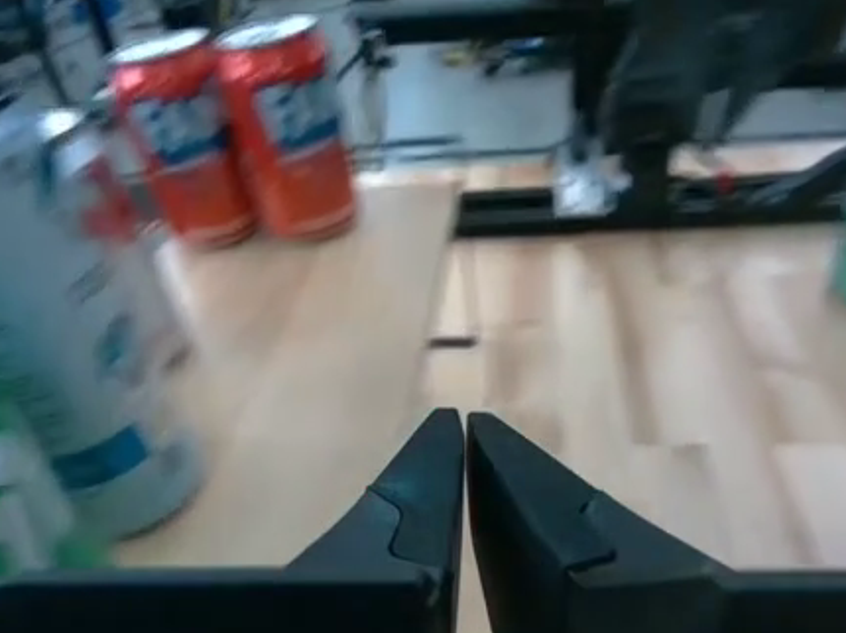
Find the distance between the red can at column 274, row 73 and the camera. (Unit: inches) Looks like 13.3 in.
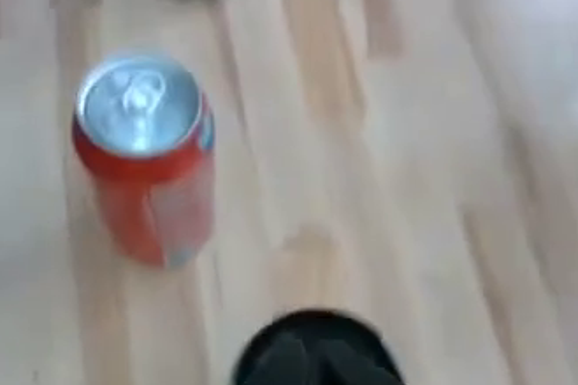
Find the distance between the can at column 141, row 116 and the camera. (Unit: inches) Looks like 9.7 in.
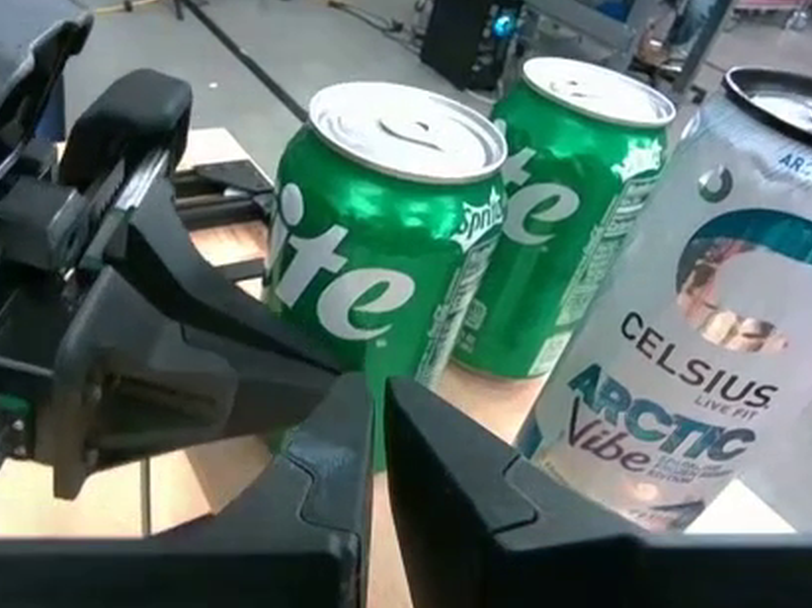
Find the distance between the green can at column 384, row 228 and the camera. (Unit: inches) Looks like 6.3 in.
